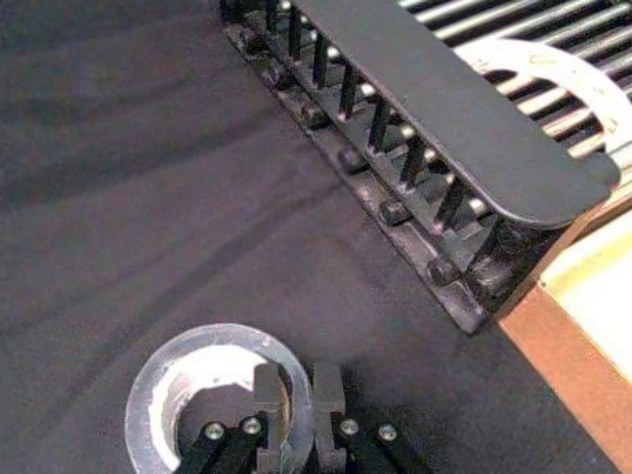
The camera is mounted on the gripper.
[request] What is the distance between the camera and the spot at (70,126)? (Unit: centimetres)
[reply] Roughly 26.3 centimetres.
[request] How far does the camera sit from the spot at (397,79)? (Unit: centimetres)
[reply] It's roughly 16.4 centimetres from the lens.
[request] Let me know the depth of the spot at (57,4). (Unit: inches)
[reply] It's 12.4 inches away.
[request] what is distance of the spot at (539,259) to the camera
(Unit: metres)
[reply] I'd estimate 0.161 metres.
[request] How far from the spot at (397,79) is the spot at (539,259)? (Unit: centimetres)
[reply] About 6.7 centimetres apart.
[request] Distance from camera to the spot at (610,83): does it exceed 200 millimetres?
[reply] yes
